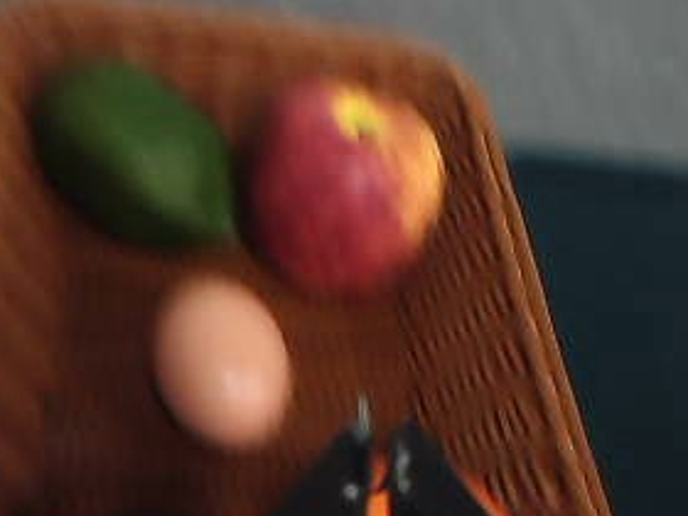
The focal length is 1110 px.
The green fruit measures 5.3 centimeters across.
The apple has a width of 6.9 centimeters.
Edge to edge, the egg spans 4.3 centimeters.
